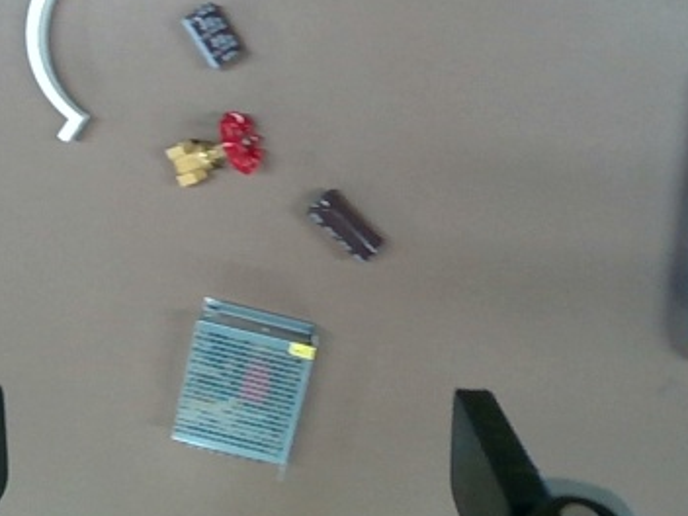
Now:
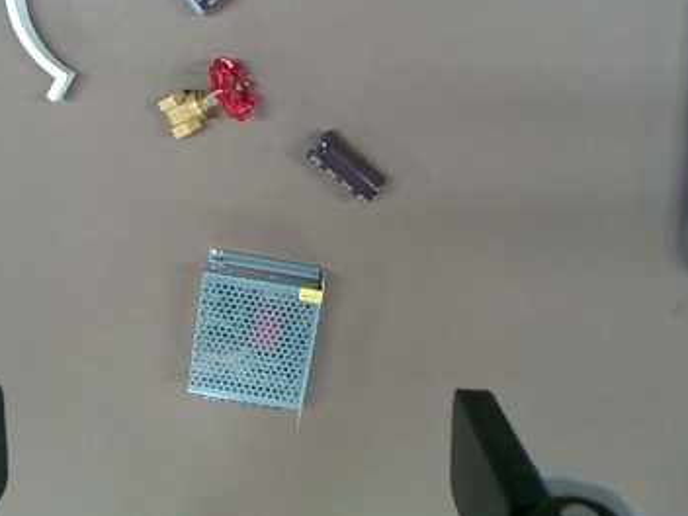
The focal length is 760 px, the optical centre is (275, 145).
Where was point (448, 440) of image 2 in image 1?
[428, 507]
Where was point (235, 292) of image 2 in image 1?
[227, 342]
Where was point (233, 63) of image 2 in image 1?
[243, 118]
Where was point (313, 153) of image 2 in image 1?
[314, 210]
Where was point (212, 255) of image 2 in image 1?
[206, 303]
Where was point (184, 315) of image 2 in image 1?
[175, 361]
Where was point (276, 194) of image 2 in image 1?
[275, 248]
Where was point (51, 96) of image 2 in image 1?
[63, 136]
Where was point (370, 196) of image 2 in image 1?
[366, 256]
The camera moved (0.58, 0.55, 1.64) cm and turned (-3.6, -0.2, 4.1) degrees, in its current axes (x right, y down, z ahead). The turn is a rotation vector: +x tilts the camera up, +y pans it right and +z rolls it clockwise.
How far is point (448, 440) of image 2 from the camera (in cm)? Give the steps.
In image 1: (428, 507)
Lens distortion: small
Corrected for the turn = (428, 507) rotated by (3.6, 0.2, -4.1) degrees = (450, 439)
Shift in x = 450 - 448 = 2 px, too small to triangulate
Estimated depth ≈ 67.8 cm
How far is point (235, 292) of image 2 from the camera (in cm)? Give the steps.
In image 1: (227, 342)
Lens distortion: small
Corrected for the turn = (227, 342) rotated by (3.6, 0.2, -4.1) degrees = (243, 295)
Shift in x = 243 - 235 = 8 px, too small to triangulate
Estimated depth ≈ 61.7 cm
